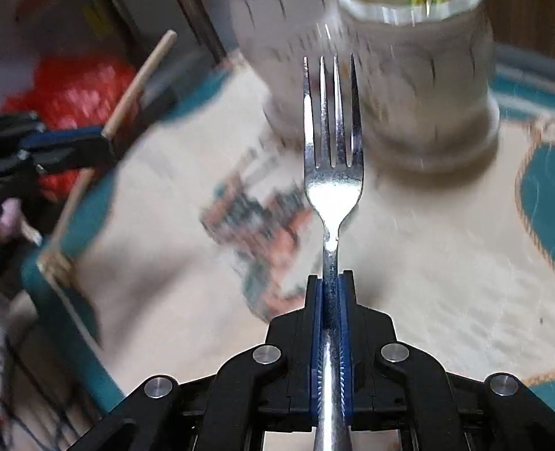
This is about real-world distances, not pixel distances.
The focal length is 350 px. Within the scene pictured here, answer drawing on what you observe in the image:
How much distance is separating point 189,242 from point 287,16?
16.8cm

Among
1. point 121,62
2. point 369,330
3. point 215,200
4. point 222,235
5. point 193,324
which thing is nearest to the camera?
point 369,330

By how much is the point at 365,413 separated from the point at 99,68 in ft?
1.979

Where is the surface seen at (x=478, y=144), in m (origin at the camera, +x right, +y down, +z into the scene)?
(0.128, -0.051, 0.195)

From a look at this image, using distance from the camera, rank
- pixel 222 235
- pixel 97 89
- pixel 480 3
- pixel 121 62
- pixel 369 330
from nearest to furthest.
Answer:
pixel 369 330 < pixel 480 3 < pixel 222 235 < pixel 97 89 < pixel 121 62

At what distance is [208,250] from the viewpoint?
9.69 inches

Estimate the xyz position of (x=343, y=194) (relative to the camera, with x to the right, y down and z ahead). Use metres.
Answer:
(0.026, -0.012, 0.136)

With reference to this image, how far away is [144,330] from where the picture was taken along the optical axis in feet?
0.748

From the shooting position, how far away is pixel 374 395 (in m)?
0.072

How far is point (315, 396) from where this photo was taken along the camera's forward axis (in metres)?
0.075

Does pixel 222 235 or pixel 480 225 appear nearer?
pixel 480 225

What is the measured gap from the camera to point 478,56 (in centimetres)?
15.3

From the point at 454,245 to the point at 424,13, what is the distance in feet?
0.421

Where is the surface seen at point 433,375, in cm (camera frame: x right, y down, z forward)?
(3.4, 3.5, 6.9)

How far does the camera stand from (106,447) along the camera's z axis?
0.183 feet

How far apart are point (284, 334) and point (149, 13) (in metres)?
0.922

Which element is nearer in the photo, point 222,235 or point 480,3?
point 480,3

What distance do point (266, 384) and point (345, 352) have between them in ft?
0.071

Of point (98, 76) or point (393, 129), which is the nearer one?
point (393, 129)

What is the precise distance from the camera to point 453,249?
0.600 feet

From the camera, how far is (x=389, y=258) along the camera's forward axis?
0.196m

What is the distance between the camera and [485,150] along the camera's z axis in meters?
0.204

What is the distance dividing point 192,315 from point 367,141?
0.162m
